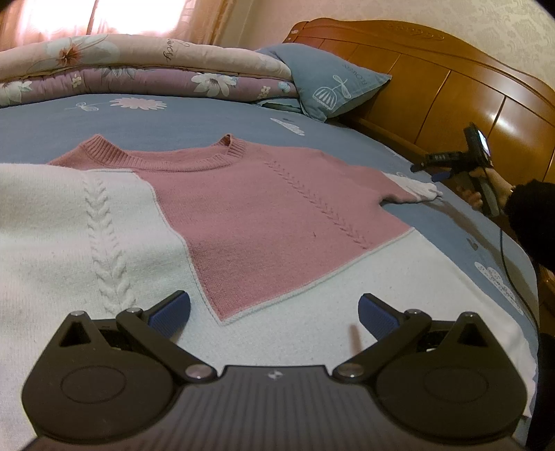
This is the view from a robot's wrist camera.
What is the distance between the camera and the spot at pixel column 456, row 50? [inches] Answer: 26.6 inches
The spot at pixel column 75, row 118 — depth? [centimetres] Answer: 34.9 centimetres
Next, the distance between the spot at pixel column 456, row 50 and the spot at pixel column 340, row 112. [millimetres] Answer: 638 millimetres
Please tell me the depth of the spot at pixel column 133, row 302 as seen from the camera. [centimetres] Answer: 12.5 centimetres
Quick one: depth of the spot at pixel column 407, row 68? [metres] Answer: 0.843 metres
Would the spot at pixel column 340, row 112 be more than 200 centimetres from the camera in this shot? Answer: no
